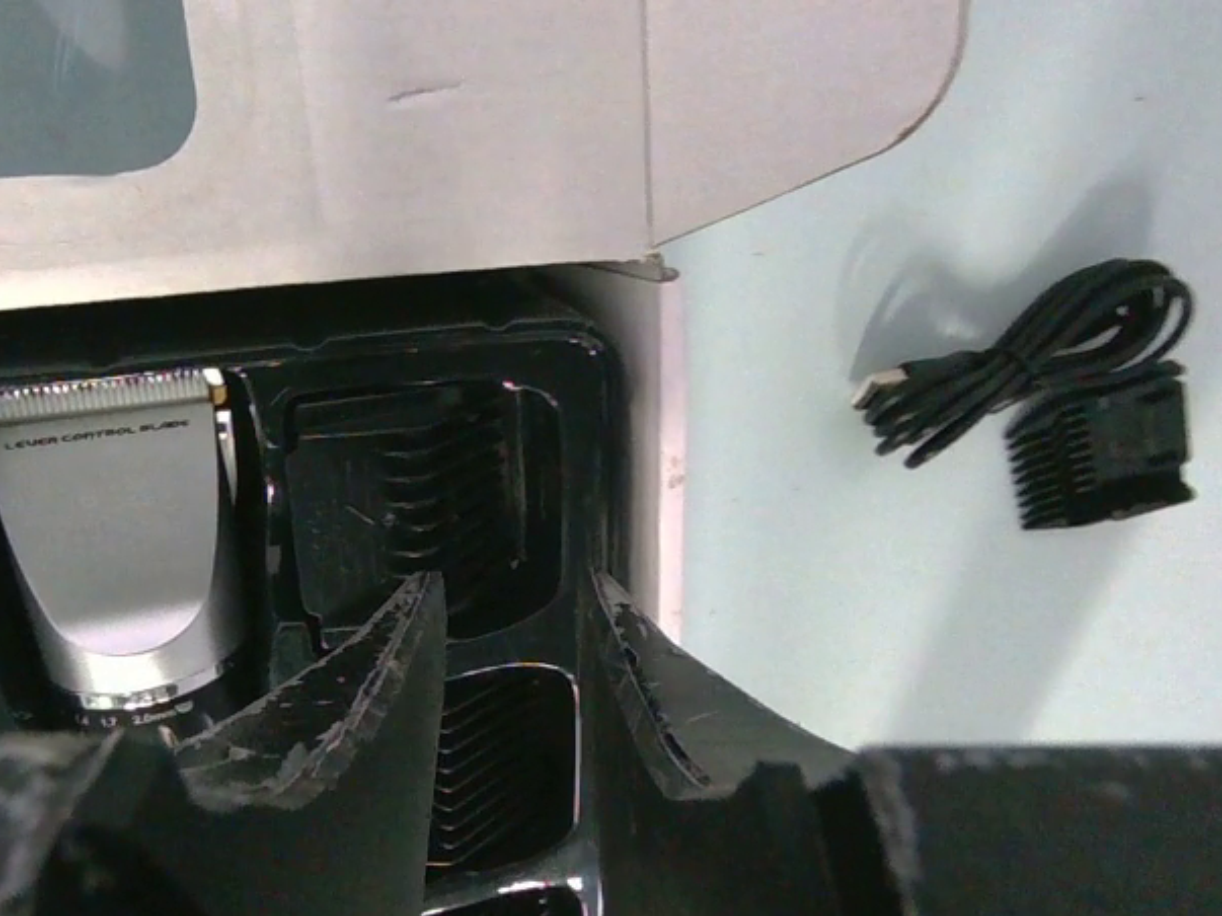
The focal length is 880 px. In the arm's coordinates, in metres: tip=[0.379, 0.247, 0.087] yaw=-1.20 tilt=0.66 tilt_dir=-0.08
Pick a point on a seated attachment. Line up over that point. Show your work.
Seated attachment: pixel (408, 477)
Where the gripper would land: (476, 549)
Offset right in the image ≈ -0.014 m
Offset up in the image ≈ 0.015 m
Image right, in the arm's axes = (cos(yaw), sin(yaw)) = (cos(-1.20), sin(-1.20)) = (0.362, -0.932)
Image up, in the arm's axes = (-sin(yaw), cos(yaw)) = (0.932, 0.362)
Move = offset right × image right + offset up × image up = -0.014 × (0.362, -0.932) + 0.015 × (0.932, 0.362) = (0.009, 0.018) m
New position = tip + move = (0.379, 0.247) + (0.009, 0.018) = (0.388, 0.265) m
Length of the move = √(0.009² + 0.018²) = 0.02012 m
Lined up before the move (within 0.02 m)? 0.02012 ≥ 0.02, so no
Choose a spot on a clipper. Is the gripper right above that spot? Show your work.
Clipper: pixel (118, 558)
Where the gripper would land: (476, 549)
Offset right in the image ≈ -0.064 m
Offset up in the image ≈ 0.003 m
Image right, in the arm's axes = (cos(yaw), sin(yaw)) = (cos(-1.20), sin(-1.20)) = (0.362, -0.932)
Image up, in the arm's axes = (-sin(yaw), cos(yaw)) = (0.932, 0.362)
Move = offset right × image right + offset up × image up = -0.064 × (0.362, -0.932) + 0.003 × (0.932, 0.362) = (-0.020, 0.061) m
New position = tip + move = (0.379, 0.247) + (-0.020, 0.061) = (0.359, 0.308) m
Length of the move = √((-0.020)² + 0.061²) = 0.064 m
Lined up (within 0.02 m)? 0.064 ≥ 0.02, so no
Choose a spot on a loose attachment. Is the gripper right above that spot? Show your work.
Loose attachment: pixel (1105, 452)
Where the gripper would land: (476, 549)
Offset right in the image ≈ 0.225 m
Offset up in the image ≈ -0.010 m (measured parallel to the ground, though from here the point appears above the landing spot)
Image right, in the arm's axes = (cos(yaw), sin(yaw)) = (cos(-1.20), sin(-1.20)) = (0.362, -0.932)
Image up, in the arm's axes = (-sin(yaw), cos(yaw)) = (0.932, 0.362)
Move = offset right × image right + offset up × image up = 0.225 × (0.362, -0.932) + (-0.010) × (0.932, 0.362) = (0.072, -0.213) m
New position = tip + move = (0.379, 0.247) + (0.072, -0.213) = (0.451, 0.034) m
Length of the move = √(0.072² + (-0.213)²) = 0.225 m
Lined up (within 0.02 m)? 0.225 ≥ 0.02, so no
